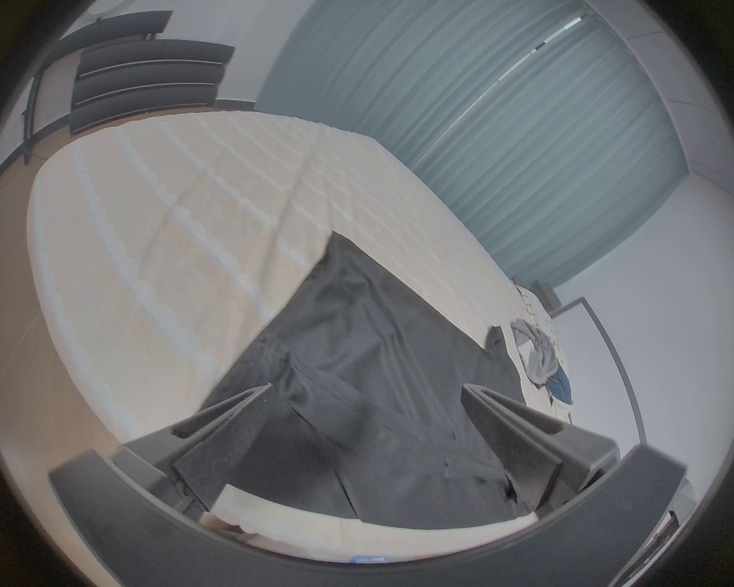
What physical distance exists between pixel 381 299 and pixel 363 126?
5.426 ft

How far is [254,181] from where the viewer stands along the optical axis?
241 mm

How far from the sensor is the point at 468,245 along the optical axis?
0.863 m

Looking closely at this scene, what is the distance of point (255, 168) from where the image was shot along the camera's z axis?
25.7 cm

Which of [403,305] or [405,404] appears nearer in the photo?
[405,404]

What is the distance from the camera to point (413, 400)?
20.3 centimetres

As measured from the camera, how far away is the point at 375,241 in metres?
0.344

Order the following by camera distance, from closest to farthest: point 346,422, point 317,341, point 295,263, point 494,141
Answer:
point 346,422
point 317,341
point 295,263
point 494,141

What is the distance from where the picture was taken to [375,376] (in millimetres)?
192

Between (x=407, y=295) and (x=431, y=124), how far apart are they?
152.2cm

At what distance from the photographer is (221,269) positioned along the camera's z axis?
6.19 inches

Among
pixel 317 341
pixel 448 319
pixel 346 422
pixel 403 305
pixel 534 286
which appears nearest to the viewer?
pixel 346 422

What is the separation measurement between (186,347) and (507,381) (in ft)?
1.910

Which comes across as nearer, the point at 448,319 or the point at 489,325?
the point at 448,319

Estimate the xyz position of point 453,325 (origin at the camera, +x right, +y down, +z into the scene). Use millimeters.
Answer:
(160, 58, 345)

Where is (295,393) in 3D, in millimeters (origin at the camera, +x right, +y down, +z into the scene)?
(-55, 78, 140)

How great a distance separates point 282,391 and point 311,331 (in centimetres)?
6.0

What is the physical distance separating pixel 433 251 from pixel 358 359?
1.291 feet

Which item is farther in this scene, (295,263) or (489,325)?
(489,325)

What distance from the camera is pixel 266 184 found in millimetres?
253

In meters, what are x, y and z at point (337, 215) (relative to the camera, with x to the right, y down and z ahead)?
(-0.048, -0.131, 0.317)

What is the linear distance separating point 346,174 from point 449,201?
125.6 cm

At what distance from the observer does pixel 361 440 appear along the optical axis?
14.8 cm
